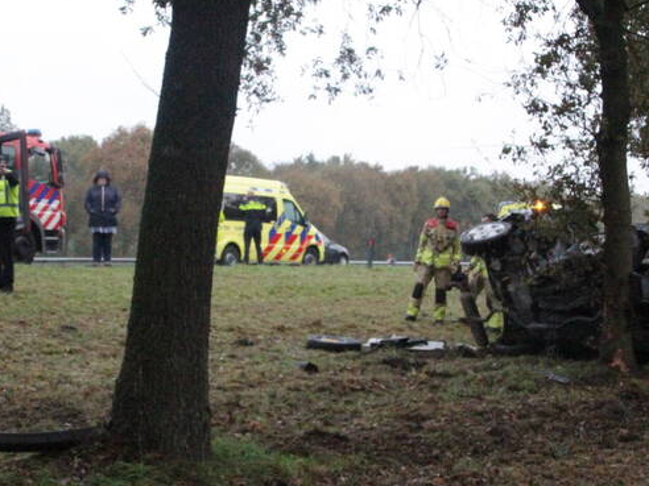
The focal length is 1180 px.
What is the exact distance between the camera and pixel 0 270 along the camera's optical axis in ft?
49.8

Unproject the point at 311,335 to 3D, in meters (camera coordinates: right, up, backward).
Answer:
(-0.16, -1.10, -14.21)

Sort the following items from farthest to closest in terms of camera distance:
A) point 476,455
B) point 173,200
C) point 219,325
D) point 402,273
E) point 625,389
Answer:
point 402,273, point 219,325, point 625,389, point 476,455, point 173,200

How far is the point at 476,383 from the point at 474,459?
8.86 feet

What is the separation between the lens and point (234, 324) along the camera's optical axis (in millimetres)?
14883

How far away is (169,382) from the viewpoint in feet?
21.8

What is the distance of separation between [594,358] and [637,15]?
3532 mm

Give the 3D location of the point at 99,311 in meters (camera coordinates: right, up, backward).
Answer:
(-2.81, -0.86, -14.68)

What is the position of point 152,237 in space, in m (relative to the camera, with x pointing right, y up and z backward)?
(-0.97, 0.03, -6.61)

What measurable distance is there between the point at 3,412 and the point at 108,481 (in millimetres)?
2488

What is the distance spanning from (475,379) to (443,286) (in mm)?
5319

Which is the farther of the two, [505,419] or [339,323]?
[339,323]

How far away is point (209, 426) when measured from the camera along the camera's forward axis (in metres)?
6.88

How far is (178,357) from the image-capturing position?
6659 mm

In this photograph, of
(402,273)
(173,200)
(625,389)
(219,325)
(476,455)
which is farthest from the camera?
(402,273)

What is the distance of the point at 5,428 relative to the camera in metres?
7.93

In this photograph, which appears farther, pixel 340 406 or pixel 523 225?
pixel 523 225

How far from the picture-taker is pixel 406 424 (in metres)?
9.12

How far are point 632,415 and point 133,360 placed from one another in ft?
16.1

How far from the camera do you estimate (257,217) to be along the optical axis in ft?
100

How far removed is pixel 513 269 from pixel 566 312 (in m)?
0.68

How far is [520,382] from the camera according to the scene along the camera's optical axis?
429 inches

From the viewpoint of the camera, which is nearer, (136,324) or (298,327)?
(136,324)
